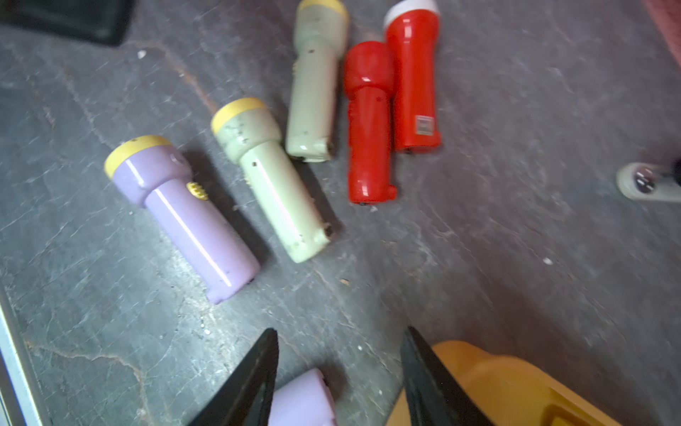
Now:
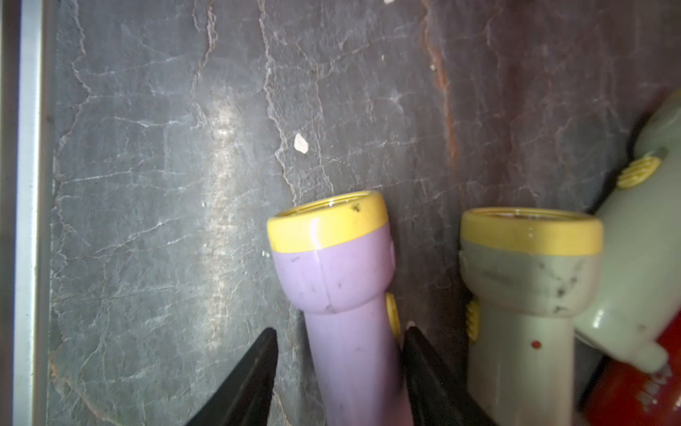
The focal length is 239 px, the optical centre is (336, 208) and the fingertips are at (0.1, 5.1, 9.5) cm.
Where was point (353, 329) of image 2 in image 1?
[164, 195]
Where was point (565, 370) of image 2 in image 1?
[267, 168]
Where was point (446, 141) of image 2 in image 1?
[207, 106]
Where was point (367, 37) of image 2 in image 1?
[139, 78]
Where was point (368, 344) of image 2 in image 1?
[177, 200]
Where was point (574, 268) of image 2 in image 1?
[238, 119]
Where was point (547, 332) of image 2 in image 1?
[254, 155]
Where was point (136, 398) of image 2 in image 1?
[89, 333]
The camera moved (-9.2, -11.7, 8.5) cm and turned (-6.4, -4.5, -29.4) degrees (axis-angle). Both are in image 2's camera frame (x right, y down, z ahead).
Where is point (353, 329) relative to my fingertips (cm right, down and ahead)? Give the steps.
Same point in image 1: (164, 195)
Lens distortion: small
Corrected for the turn = (164, 195) rotated by (6.4, 4.5, 29.4) degrees = (220, 93)
Parallax in y = 93 - 329 = -236 px
Pixels from centre = 93 - 208 = -115 px
Depth = (focal length * move down - pixels from centre * move ahead) / parallax = (239 * (-11.7) - (-115) * 8.5) / (-236) = (-2796.3 - (-977.5)) / (-236) = -1818.8 / (-236) = 7.7 cm
Right of the camera ≈ 0.5 cm
Down from the camera ≈ 3.6 cm
From the fingertips = (right, down, depth) - fingertips = (0.5, 3.6, 7.7) - (0.1, 5.1, 9.5) = (0.4, -1.5, -1.8) cm
Would the fingertips close on that exact spot? no
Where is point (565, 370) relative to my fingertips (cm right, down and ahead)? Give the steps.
Same point in image 1: (267, 168)
Lens distortion: small
Corrected for the turn = (267, 168) rotated by (6.4, 4.5, 29.4) degrees = (320, 117)
Parallax in y = 117 - 370 = -253 px
Pixels from centre = 117 - 208 = -91 px
Depth = (focal length * move down - pixels from centre * move ahead) / parallax = (239 * (-11.7) - (-91) * 8.5) / (-253) = (-2796.3 - (-773.5)) / (-253) = -2022.8 / (-253) = 8.0 cm
Right of the camera ≈ 7.7 cm
Down from the camera ≈ 5.1 cm
From the fingertips = (right, down, depth) - fingertips = (7.7, 5.1, 8.0) - (0.1, 5.1, 9.5) = (7.6, 0.0, -1.5) cm
Would the fingertips close on that exact spot? no
